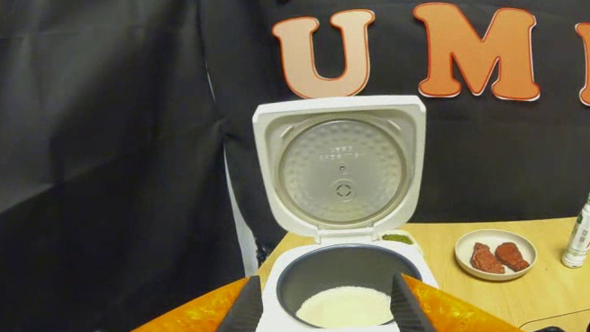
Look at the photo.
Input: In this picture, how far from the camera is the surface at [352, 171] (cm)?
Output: 42.3
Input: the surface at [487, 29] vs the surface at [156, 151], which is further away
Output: surface at [156, 151]
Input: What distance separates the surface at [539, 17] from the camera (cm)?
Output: 47.9
